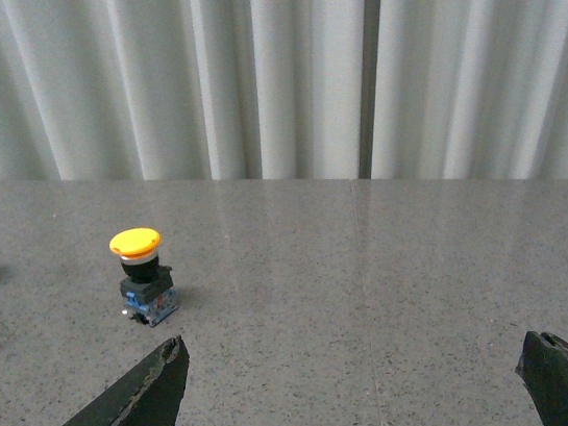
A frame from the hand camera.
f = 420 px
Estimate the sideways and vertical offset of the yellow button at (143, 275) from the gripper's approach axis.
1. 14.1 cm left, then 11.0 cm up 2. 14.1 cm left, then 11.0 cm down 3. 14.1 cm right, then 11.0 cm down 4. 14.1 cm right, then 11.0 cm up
2. 14.1 cm left, then 11.0 cm down
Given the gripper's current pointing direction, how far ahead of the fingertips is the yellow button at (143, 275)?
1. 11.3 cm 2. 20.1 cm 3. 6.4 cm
2. 20.1 cm
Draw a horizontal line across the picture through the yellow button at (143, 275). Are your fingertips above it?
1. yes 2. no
2. no
